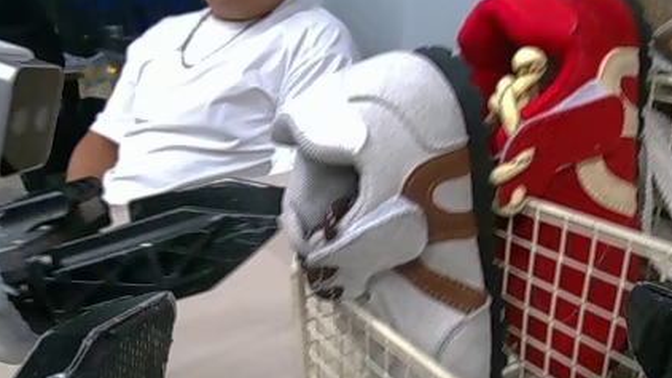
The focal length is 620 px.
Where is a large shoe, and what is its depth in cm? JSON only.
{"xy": [389, 222], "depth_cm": 20.2}
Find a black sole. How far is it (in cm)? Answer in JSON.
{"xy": [453, 67], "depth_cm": 21.2}
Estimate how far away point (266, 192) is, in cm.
23.6
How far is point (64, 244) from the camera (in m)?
0.20
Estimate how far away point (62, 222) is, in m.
0.22
